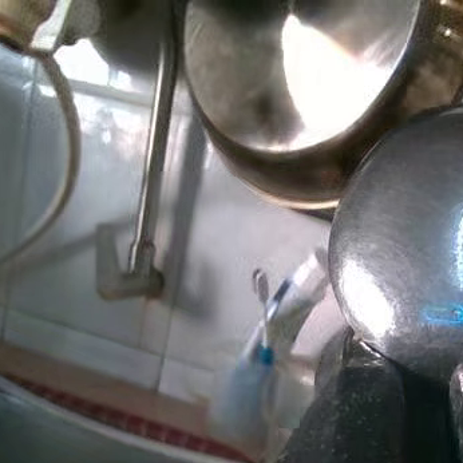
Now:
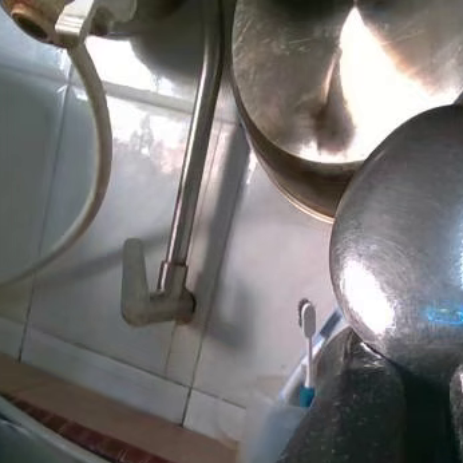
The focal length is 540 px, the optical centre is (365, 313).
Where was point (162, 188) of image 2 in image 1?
[127, 174]
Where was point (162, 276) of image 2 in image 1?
[132, 257]
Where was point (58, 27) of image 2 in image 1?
[33, 44]
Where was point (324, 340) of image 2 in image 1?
[277, 305]
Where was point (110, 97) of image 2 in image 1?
[75, 93]
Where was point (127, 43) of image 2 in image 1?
[87, 41]
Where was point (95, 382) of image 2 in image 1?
[75, 355]
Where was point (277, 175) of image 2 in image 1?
[232, 164]
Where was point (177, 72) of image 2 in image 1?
[134, 67]
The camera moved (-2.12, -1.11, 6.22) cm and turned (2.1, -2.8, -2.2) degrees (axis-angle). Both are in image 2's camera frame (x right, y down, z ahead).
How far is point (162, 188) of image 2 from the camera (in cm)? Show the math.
In image 1: (127, 174)
Lens distortion: small
Without the rotation = (127, 174) rotated by (-2.1, 2.8, 2.2) degrees = (165, 189)
Parallax in x = 165 - 162 = 3 px, too small to triangulate
Depth ≈ 47.6 cm
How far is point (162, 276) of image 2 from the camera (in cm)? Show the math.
In image 1: (132, 257)
Lens distortion: small
Without the rotation = (132, 257) rotated by (-2.1, 2.8, 2.2) degrees = (165, 270)
Parallax in y = 270 - 276 = -6 px, too small to triangulate
Depth ≈ 44.3 cm
